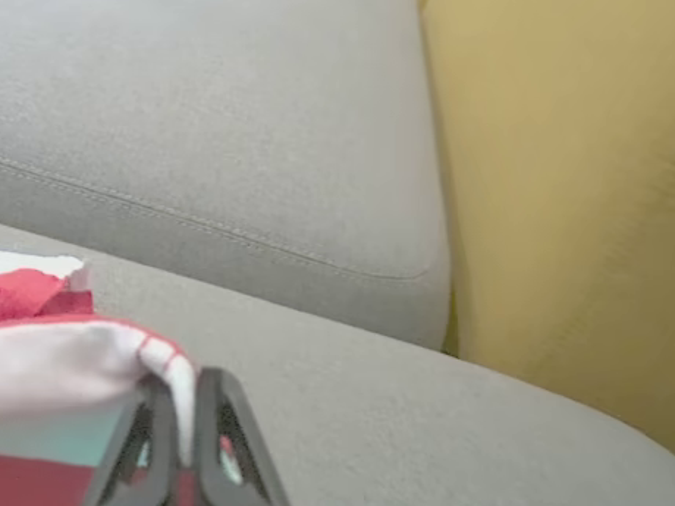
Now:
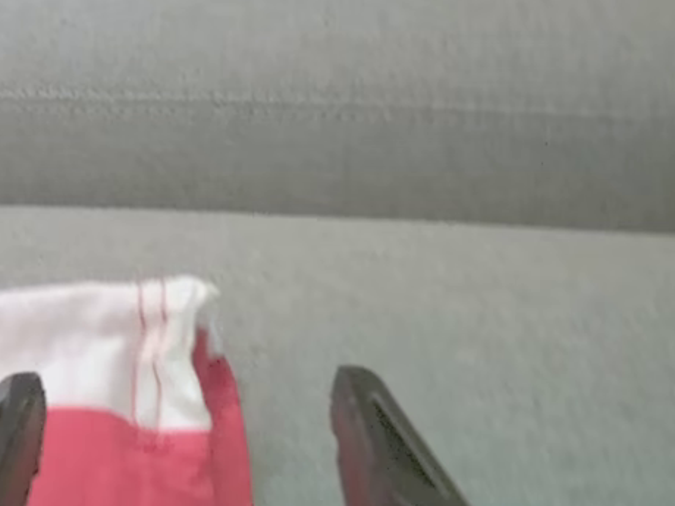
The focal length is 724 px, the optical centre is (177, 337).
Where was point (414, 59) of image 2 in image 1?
[229, 202]
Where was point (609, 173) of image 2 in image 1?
[321, 293]
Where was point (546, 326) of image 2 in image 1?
[249, 327]
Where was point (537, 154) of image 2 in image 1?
[285, 272]
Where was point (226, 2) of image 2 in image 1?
[129, 138]
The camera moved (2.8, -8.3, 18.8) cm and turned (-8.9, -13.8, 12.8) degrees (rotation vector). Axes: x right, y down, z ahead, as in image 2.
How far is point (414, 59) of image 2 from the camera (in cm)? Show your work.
In image 1: (229, 202)
Lens distortion: small
Without the rotation = (229, 202) rotated by (8.9, 13.8, -12.8) degrees = (368, 43)
Shift in x = 368 - 414 = -46 px
Pixels from centre = 368 - 177 = 191 px
Depth = (focal length * move right - pixels from centre * move ahead) / shift = (724 * 2.8 - 191 * 18.8) / (-46) = (2027.2 - 3590.8) / (-46) = -1563.6 / (-46) = 34.0 cm
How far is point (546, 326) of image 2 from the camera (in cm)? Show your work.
In image 1: (249, 327)
Lens distortion: small
Without the rotation = (249, 327) rotated by (8.9, 13.8, -12.8) degrees = (417, 173)
Shift in y = 173 - 326 = -153 px
Pixels from centre = 173 - 337 = -164 px
Depth = (focal length * move down - pixels from centre * move ahead) / shift = (724 * (-8.3) - (-164) * 18.8) / (-153) = (-6009.2 - (-3083.2)) / (-153) = -2926 / (-153) = 19.1 cm
